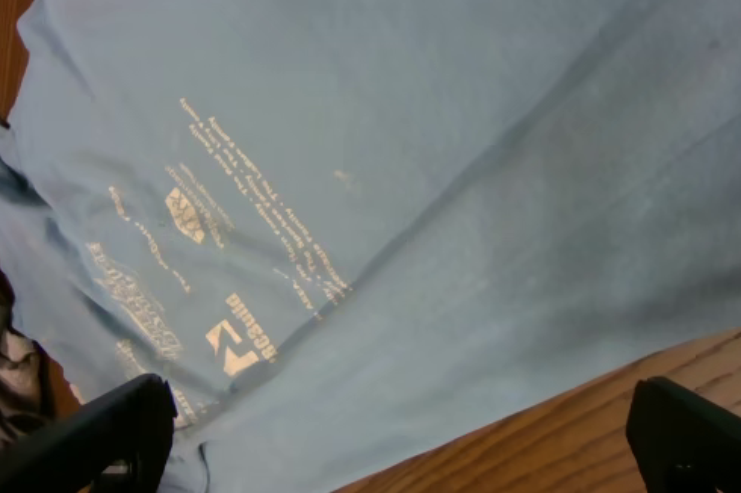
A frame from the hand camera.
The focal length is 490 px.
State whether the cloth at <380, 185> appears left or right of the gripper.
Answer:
left
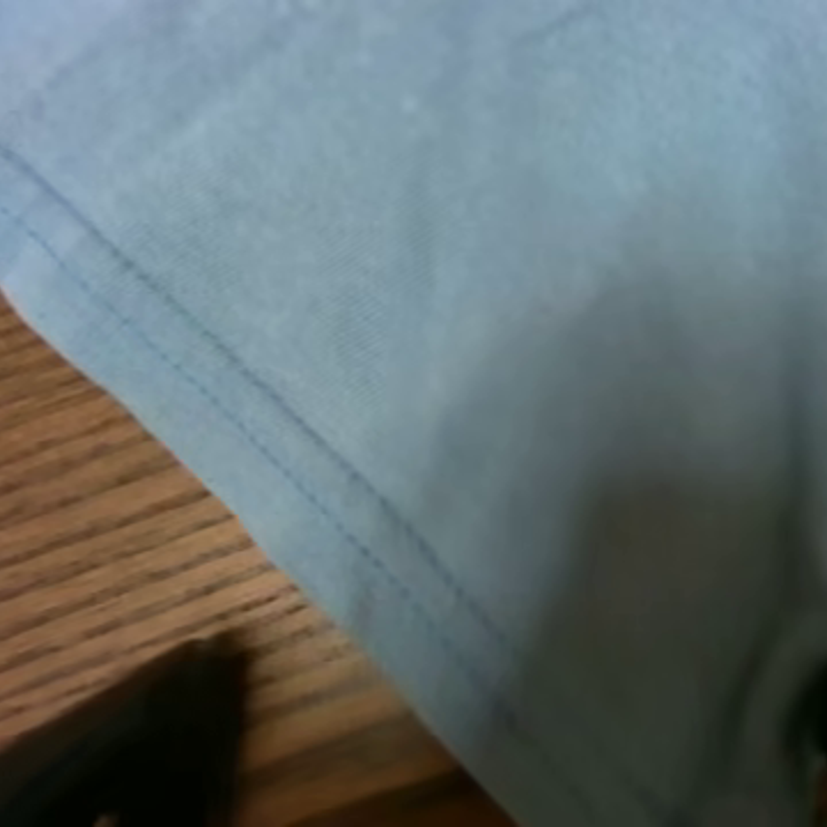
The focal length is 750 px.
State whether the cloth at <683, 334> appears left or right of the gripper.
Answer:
right
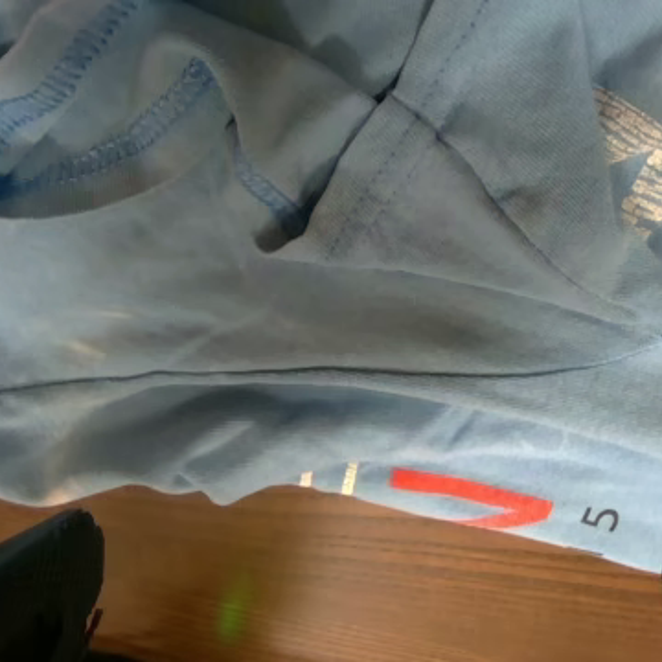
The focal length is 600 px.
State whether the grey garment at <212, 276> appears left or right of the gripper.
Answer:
left
